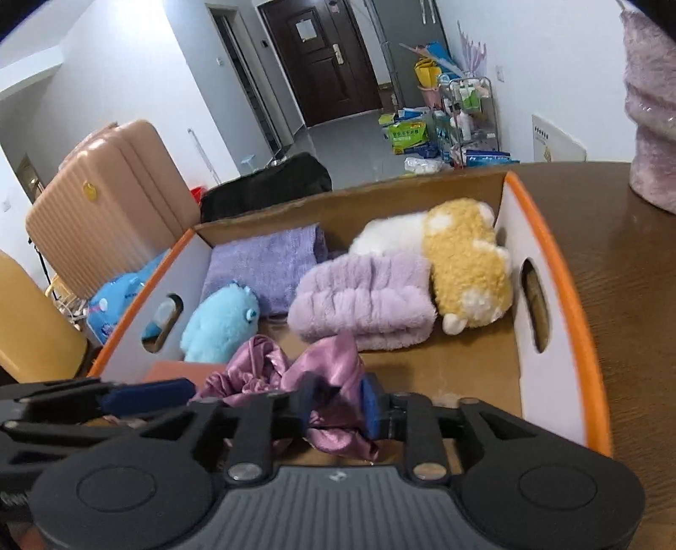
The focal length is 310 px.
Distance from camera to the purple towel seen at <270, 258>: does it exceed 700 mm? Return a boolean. False
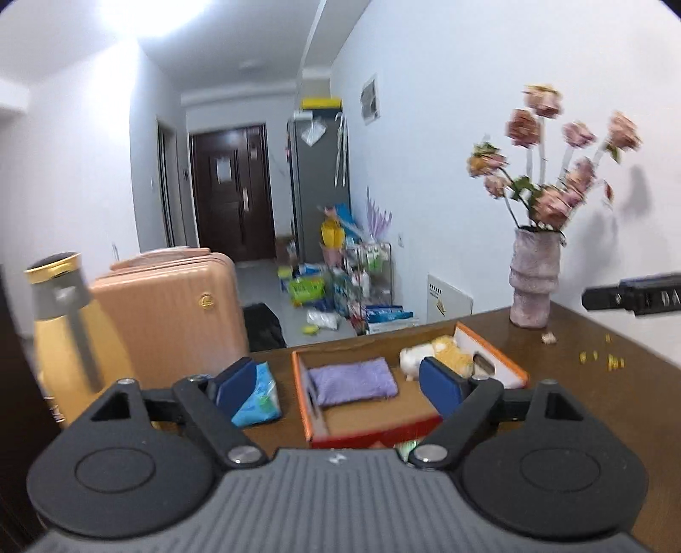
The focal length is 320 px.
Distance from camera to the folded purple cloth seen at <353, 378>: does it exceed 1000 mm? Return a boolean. False
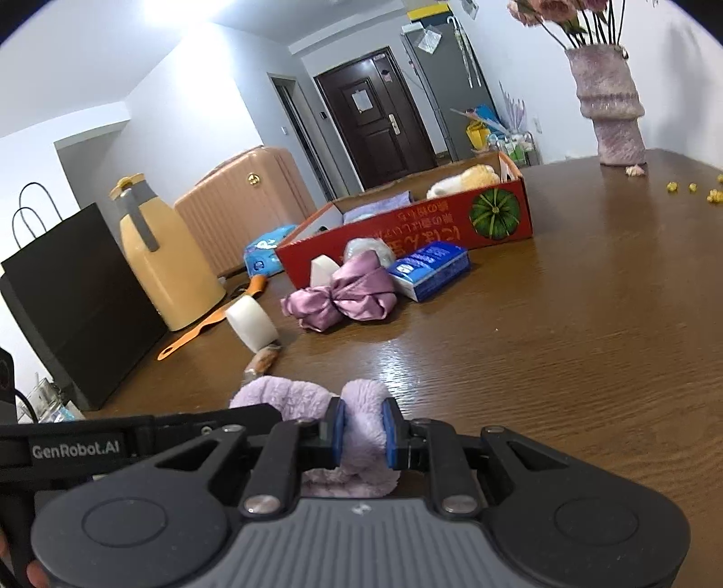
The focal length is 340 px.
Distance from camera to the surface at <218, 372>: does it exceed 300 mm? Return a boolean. True
